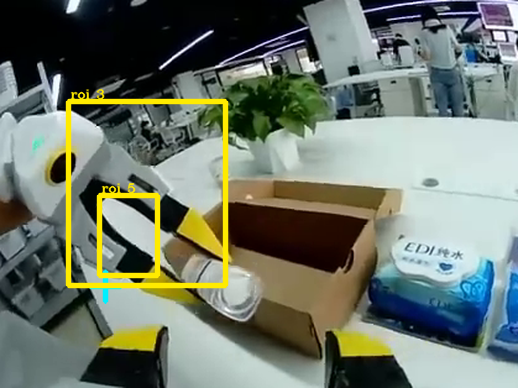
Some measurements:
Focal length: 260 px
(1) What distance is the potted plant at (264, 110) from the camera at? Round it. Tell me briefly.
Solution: Looks like 70cm.
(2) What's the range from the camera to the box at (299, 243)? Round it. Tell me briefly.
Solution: Around 40cm.
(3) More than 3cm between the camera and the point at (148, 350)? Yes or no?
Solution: Yes.
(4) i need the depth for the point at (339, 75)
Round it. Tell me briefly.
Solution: Maybe 500cm.
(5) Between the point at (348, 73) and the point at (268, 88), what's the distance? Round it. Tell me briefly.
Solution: 510cm
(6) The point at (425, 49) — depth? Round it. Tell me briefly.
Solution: I'd say 193cm.
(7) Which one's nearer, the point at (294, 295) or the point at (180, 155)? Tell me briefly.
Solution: I'd say the point at (294, 295).
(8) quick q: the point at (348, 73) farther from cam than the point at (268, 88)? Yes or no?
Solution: Yes.
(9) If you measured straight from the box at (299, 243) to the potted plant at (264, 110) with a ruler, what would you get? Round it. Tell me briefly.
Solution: Estimated: 43cm.
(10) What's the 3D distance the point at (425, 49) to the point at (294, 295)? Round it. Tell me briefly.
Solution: I'd say 278cm.
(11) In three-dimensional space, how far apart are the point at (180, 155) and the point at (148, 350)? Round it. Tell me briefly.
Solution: About 177cm, straight-line.
